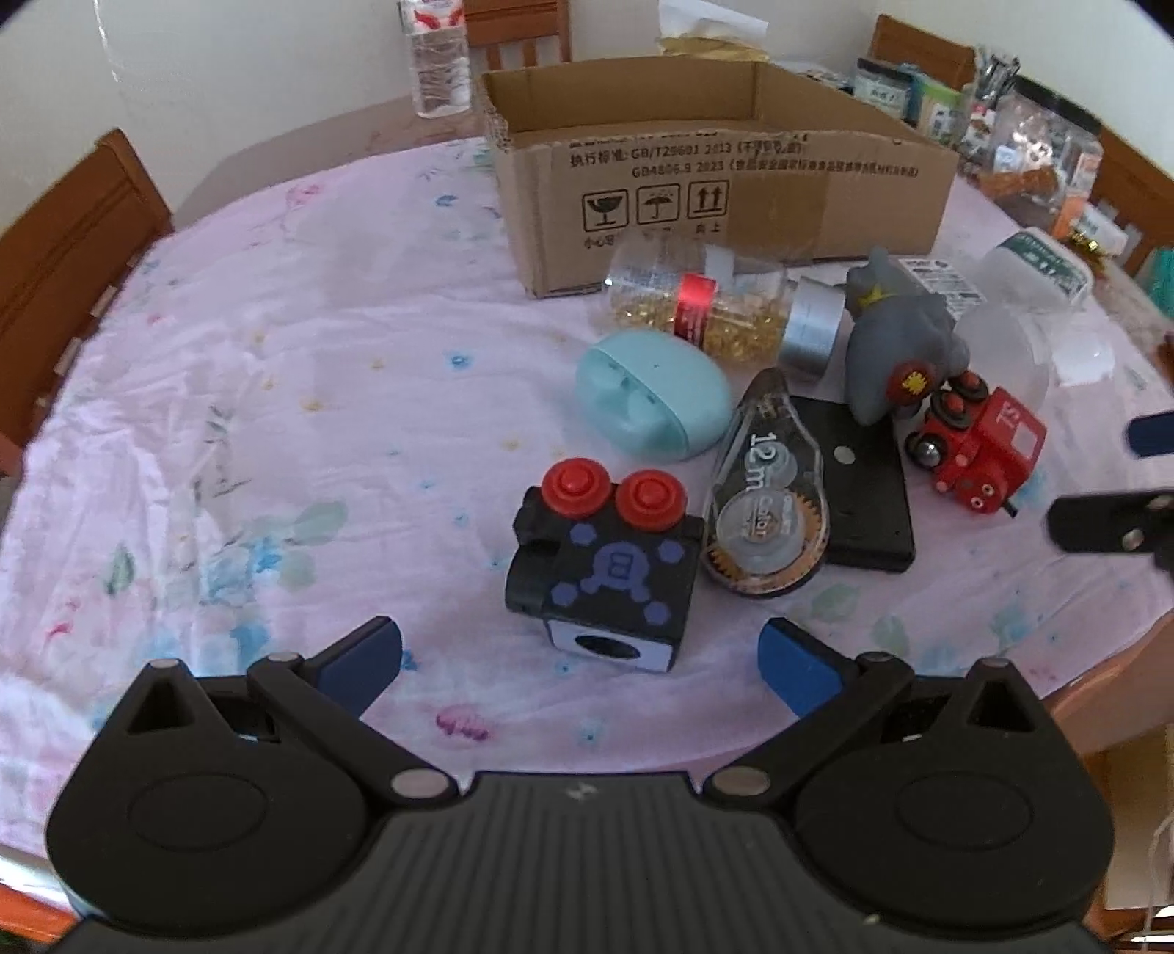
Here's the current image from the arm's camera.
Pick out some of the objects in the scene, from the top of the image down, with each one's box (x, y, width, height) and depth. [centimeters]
1. clear water bottle: [399, 0, 71, 118]; 40.9 cm
2. cardboard box: [479, 57, 478, 239]; 20.0 cm
3. clear plastic jar: [605, 230, 240, 146]; 18.6 cm
4. gray plush toy: [845, 248, 124, 178]; 16.1 cm
5. light blue oval case: [576, 329, 158, 133]; 17.6 cm
6. correction tape: [704, 368, 126, 229]; 15.2 cm
7. red toy train: [905, 371, 141, 145]; 15.6 cm
8. black toy train: [505, 459, 199, 213]; 13.4 cm

